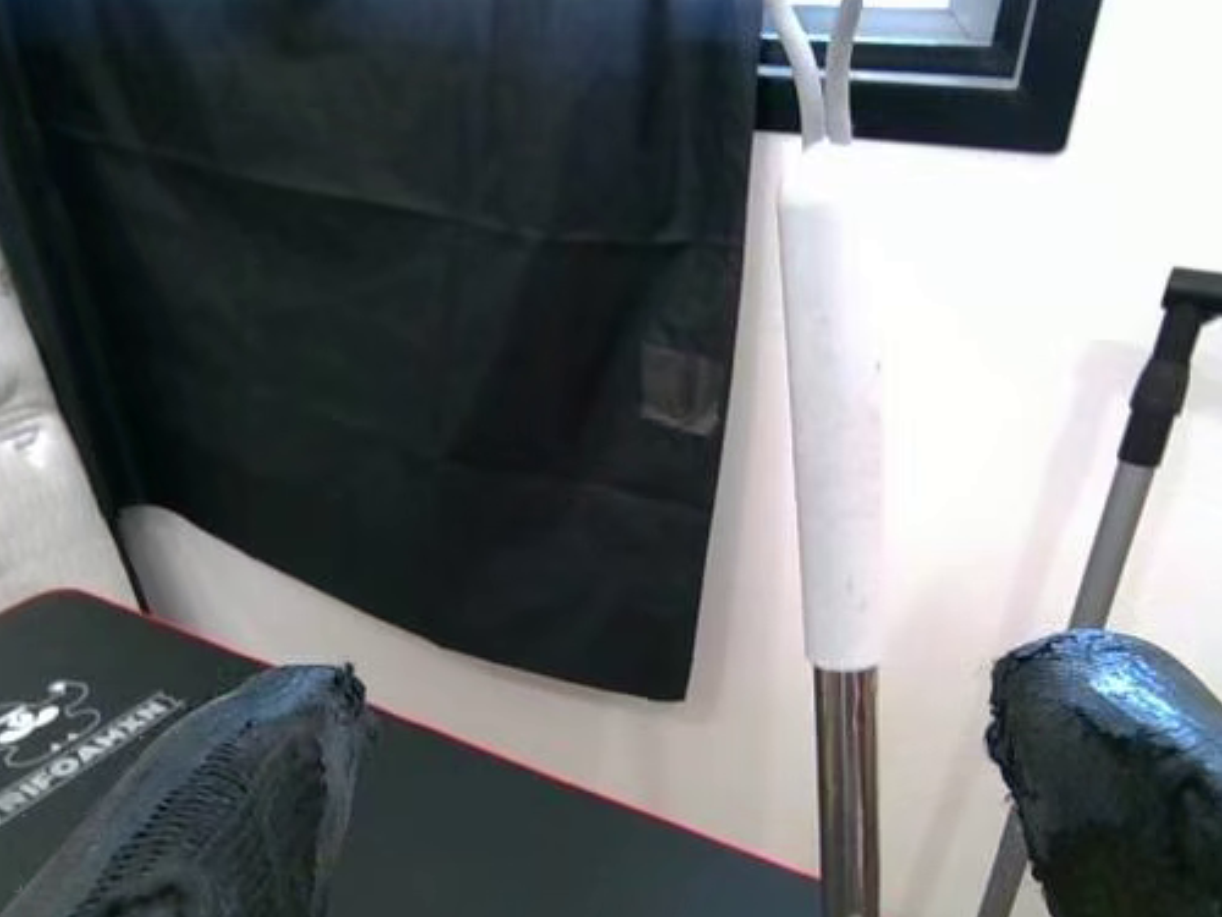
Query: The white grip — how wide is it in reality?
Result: around 0.019 m
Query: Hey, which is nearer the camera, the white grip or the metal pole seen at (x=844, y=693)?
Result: the white grip
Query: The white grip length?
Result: around 0.119 m
